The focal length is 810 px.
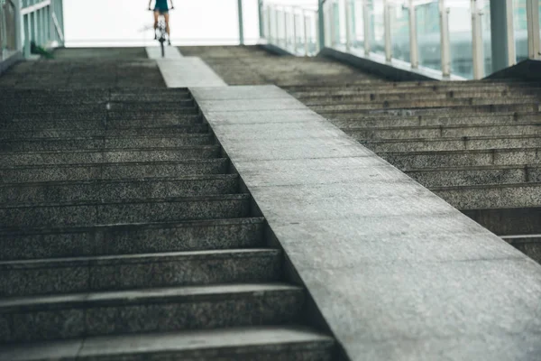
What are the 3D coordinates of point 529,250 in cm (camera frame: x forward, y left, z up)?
(431, -138, -37)

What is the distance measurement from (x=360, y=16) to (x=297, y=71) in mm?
1986

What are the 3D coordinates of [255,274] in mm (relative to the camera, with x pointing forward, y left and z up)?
(4035, 74, -470)

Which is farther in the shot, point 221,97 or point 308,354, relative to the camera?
point 221,97

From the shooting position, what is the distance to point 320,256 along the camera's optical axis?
3906 millimetres

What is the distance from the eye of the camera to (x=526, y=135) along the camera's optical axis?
6645 millimetres

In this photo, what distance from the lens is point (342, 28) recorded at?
652 inches

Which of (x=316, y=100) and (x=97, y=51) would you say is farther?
(x=97, y=51)

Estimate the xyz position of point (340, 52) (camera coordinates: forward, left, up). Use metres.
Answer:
(16.48, -1.42, 2.60)

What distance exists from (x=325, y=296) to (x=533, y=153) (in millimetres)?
3230

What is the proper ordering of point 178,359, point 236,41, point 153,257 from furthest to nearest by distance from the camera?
point 236,41 → point 153,257 → point 178,359

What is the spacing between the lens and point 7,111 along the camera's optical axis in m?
7.94

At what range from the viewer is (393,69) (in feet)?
42.8

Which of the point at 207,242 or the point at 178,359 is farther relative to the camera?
the point at 207,242

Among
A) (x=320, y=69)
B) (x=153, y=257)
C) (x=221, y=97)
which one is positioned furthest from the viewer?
(x=320, y=69)

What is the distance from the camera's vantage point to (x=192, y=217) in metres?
4.80

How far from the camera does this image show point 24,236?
4207 millimetres

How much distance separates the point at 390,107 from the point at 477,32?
3.20m

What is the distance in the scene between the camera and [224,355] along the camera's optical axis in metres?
3.24

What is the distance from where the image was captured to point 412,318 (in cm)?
335

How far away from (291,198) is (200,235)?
2.29 ft

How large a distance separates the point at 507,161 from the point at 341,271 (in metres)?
2.82

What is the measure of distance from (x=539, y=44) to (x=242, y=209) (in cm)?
622
